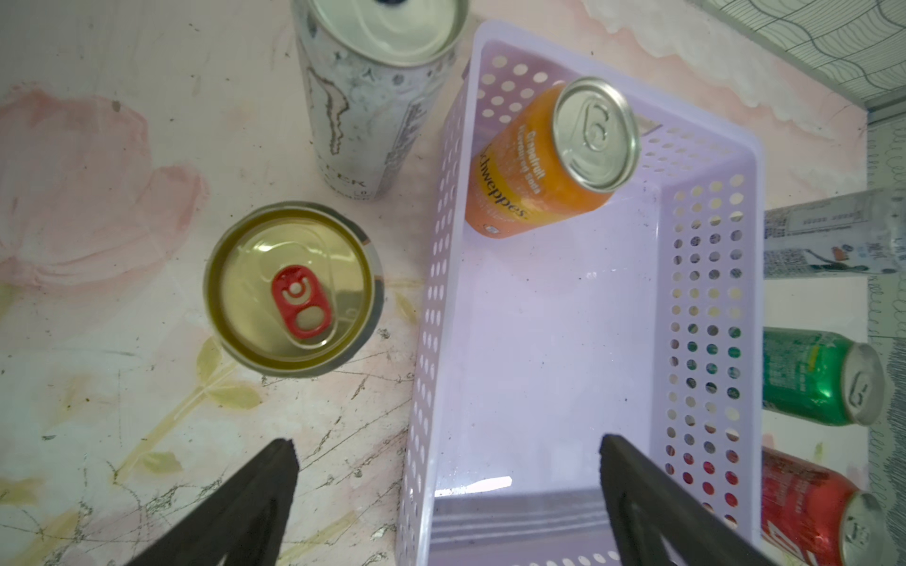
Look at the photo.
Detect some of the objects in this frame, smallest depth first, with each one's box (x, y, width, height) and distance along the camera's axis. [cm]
silver can: [291, 0, 177, 200], 9.8 cm
gold can: [203, 202, 181, 175], 11.2 cm
orange soda can: [466, 77, 174, 162], 15.3 cm
purple plastic basket: [396, 22, 367, 544], 30.8 cm

